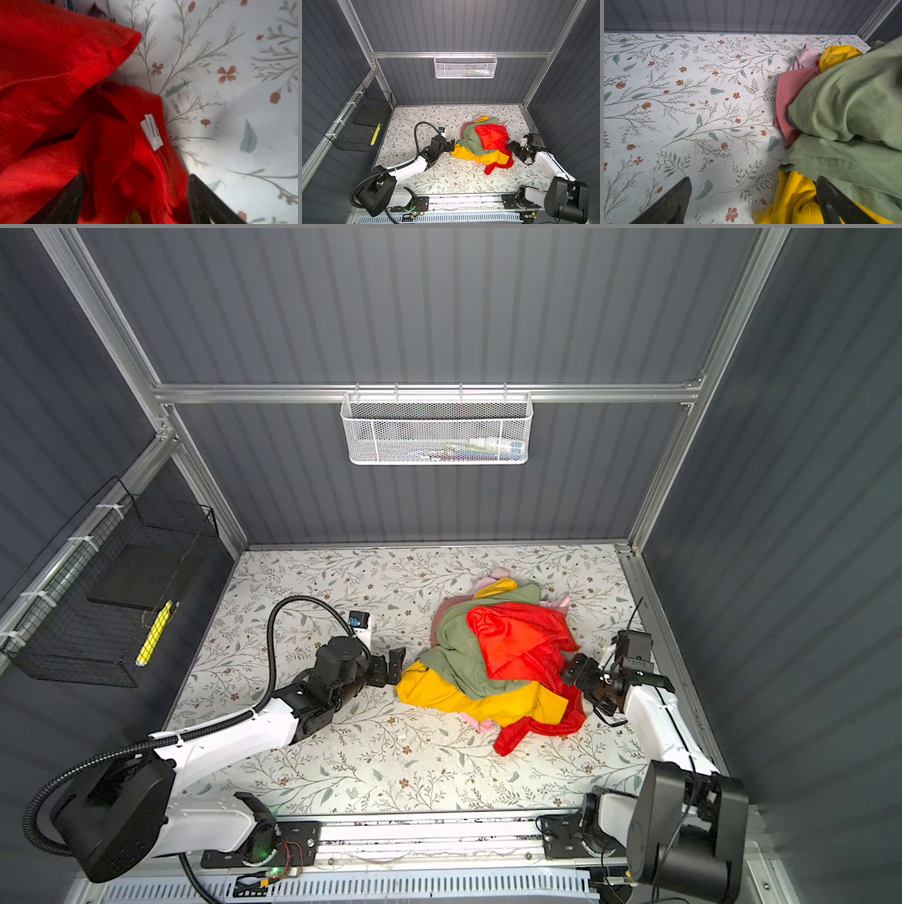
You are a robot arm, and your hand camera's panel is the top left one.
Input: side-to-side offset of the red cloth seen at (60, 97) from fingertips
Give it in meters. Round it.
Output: Left 0.06 m.
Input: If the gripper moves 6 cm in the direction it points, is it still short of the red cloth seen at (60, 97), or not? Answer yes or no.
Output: No.
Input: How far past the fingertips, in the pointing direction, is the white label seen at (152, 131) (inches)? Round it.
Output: 1 in.
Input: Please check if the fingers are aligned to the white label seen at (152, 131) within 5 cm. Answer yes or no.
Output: Yes.
